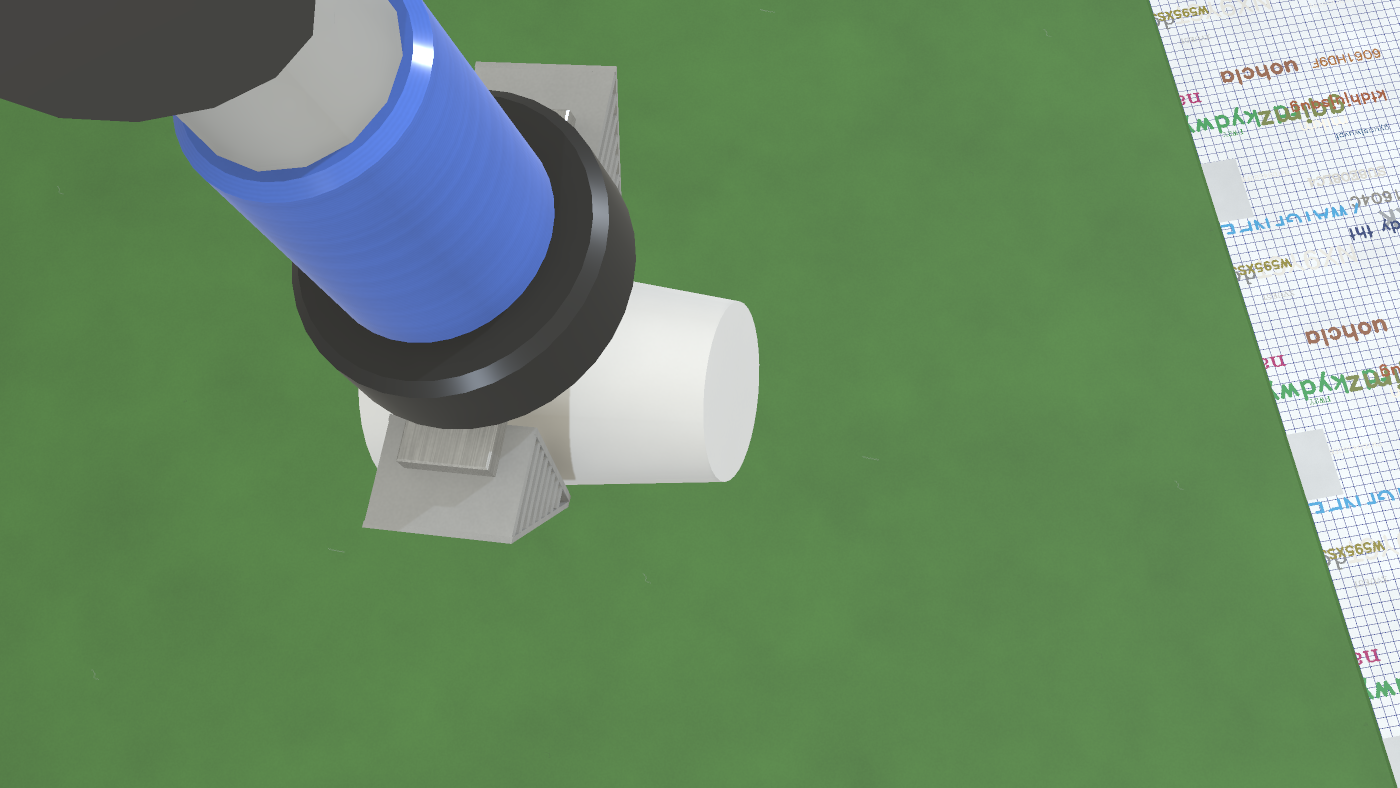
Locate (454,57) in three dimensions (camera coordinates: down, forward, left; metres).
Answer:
(-0.068, 0.430, 0.050)

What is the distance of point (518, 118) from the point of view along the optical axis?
497mm

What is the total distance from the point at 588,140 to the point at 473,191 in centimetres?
9.2

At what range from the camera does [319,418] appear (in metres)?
0.861

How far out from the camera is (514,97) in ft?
1.644

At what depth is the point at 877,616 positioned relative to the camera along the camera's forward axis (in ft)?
2.715

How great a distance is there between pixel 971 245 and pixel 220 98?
0.557 m

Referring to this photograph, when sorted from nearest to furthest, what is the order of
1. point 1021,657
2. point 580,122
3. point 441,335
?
point 441,335, point 580,122, point 1021,657

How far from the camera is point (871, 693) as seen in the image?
0.815 meters

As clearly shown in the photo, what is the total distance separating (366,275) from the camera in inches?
17.51

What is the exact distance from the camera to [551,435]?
54.9 cm

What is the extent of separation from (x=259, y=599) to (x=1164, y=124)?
429mm

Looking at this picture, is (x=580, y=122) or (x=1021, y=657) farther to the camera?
(x=1021, y=657)

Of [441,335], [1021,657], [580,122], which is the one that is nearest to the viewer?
[441,335]

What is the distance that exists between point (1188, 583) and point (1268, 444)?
0.070 meters

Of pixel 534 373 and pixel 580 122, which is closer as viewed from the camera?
pixel 534 373

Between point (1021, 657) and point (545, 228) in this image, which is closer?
point (545, 228)

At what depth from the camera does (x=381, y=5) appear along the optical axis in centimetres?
41.0

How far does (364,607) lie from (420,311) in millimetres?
387

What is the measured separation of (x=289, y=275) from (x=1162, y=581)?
1.238 ft

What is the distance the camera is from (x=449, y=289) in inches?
18.03

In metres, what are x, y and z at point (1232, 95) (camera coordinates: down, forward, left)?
(-0.262, 1.868, -0.468)

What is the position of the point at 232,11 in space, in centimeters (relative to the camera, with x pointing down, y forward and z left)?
(-6.3, 34.9, 7.7)
